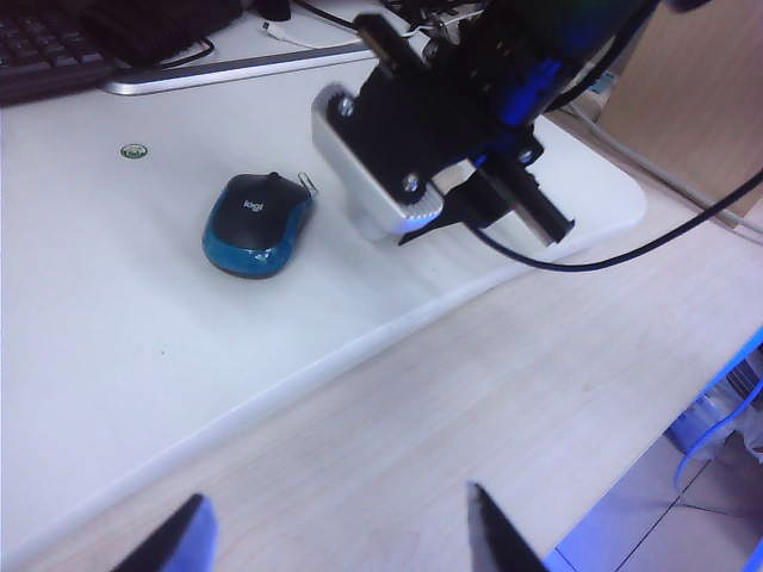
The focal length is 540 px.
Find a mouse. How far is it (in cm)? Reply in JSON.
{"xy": [260, 211], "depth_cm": 33.4}
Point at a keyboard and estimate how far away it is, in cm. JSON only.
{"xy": [49, 58], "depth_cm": 41.4}
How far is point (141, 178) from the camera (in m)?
0.388
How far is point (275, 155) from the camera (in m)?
0.436
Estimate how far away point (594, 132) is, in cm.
66.5
